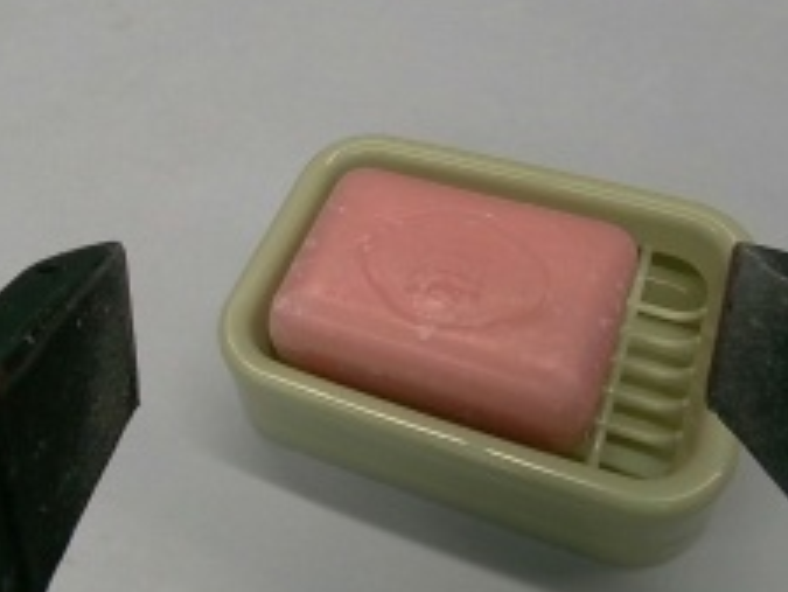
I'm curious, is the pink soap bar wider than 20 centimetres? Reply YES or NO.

NO

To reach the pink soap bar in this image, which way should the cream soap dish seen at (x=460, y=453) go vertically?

up

